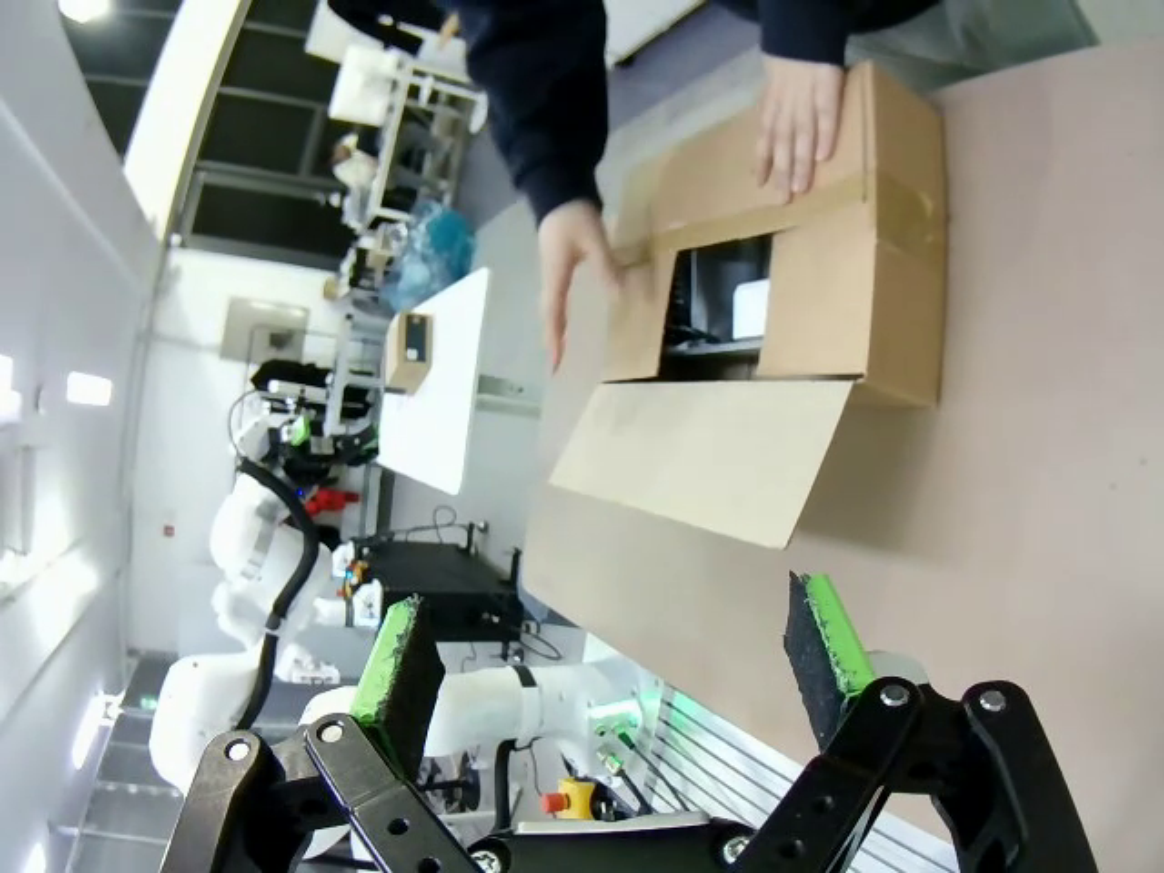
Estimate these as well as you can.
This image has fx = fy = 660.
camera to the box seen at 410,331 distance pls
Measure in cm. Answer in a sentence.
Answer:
The distance from the camera to the box seen at 410,331 is 198 cm.
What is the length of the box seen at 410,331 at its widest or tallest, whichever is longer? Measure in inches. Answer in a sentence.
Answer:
In real life, the box seen at 410,331 is about 10 in long.
